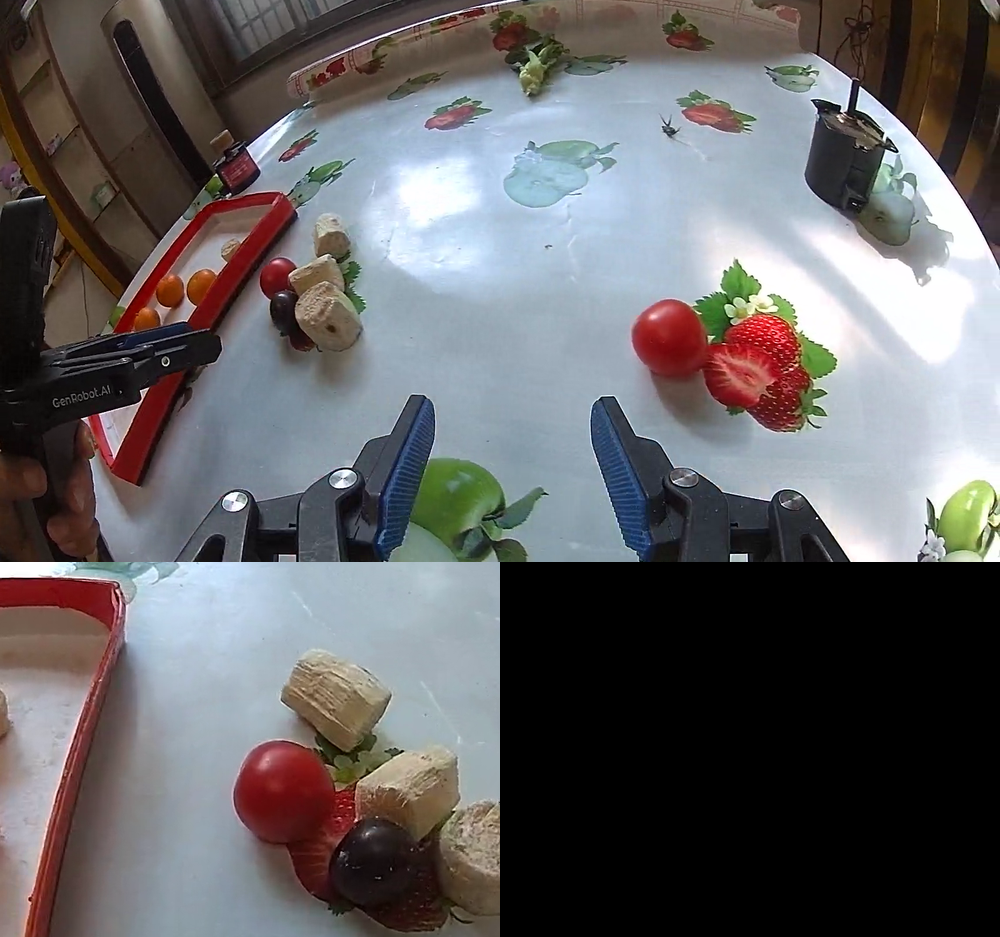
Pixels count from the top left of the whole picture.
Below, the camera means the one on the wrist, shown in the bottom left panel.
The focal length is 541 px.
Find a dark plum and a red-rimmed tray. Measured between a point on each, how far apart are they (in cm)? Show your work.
Dark plum: pixel (373, 861), depth ≈ 15.7 cm
Red-rimmed tray: pixel (75, 770), depth ≈ 15.7 cm
Offset in the image plane ≈ 9.5 cm
Depth offset = 15.7 - 15.7 = 0.0 cm
Total distance = sqrt(offset in the image plane^2 + depth offset^2) = sqrt(9.5^2 + 0.0^2) = 9.5 cm
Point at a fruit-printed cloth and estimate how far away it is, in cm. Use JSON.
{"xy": [425, 612], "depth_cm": 26.2}
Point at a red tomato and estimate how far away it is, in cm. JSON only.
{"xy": [283, 790], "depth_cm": 16.3}
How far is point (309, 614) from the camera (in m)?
0.246
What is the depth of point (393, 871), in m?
0.158
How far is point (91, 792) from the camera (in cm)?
17.9
